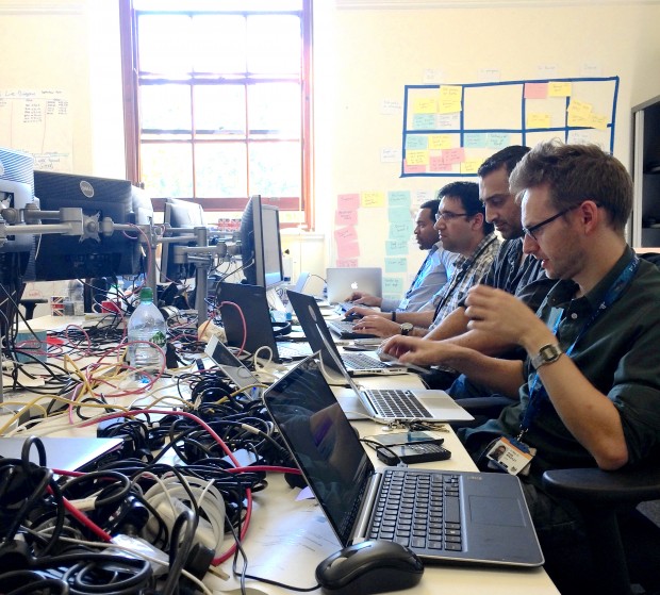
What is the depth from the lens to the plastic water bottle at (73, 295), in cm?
278.7
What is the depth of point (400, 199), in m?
3.924
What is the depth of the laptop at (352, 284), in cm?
374.4
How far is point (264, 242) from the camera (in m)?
2.312
